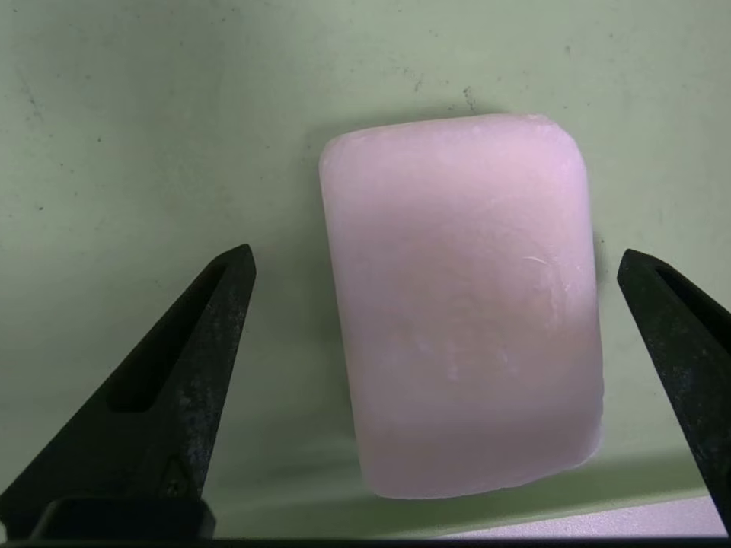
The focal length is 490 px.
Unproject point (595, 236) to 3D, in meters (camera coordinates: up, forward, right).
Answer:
(0.011, 0.133, 0.065)

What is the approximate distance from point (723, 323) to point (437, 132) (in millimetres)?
68

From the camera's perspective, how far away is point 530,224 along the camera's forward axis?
0.347ft

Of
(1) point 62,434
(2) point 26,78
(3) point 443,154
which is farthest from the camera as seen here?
(2) point 26,78

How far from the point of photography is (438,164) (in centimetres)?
10.5

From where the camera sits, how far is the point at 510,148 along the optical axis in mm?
104

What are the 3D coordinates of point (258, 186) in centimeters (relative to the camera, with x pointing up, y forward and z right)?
(2.3, 13.0, -2.8)

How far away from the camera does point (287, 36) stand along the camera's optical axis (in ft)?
0.418

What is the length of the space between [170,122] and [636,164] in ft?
0.413

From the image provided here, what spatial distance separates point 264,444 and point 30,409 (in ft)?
0.203

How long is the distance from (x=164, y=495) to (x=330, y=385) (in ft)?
0.215

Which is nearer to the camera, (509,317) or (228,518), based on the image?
(509,317)

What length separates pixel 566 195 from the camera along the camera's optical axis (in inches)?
4.16

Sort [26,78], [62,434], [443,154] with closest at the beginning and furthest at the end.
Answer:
[62,434]
[443,154]
[26,78]

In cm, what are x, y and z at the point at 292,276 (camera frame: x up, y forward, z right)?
(-0.1, 13.2, -1.9)

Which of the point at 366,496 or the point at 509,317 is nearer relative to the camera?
the point at 509,317

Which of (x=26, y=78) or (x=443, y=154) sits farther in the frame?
(x=26, y=78)

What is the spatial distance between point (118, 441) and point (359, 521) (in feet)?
0.290

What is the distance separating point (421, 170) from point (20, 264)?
0.106 m

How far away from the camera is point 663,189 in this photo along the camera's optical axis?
13.3cm

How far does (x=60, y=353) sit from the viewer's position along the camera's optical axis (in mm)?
133

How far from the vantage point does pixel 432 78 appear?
12.9 cm

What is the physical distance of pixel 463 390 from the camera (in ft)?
0.357
